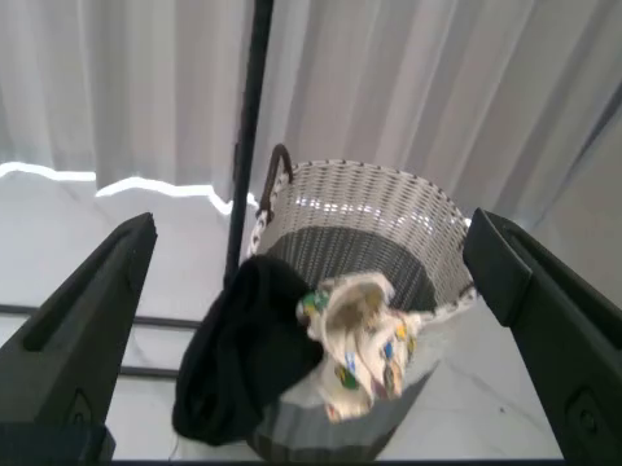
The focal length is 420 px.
Query: Please report the distance between the lens and the spot at pixel [99, 205]. Give it in metres. No need to be exact. Digits only.
Result: 1.3
Query: Estimate the distance that separates the spot at pixel [227, 203] and the spot at pixel [196, 408]. Give it in metres. No need to be exact. Digits only.
Result: 1.0
Query: The spot at pixel [196, 408] further away than the spot at pixel [411, 97]? True or false?
Result: False.
Query: Give me the direct distance from the spot at pixel [411, 97] to the spot at pixel [99, 205]. Give it in metres. No need to be exact. Digits only.
Result: 1.1
Query: Distance of the spot at pixel [512, 425] from the lens, in metres? No need to be exact. Digits only.
Result: 0.9
Query: camera to the spot at pixel [572, 92] distance pls
Give it in metres. No need to be exact. Digits only.
Result: 1.5
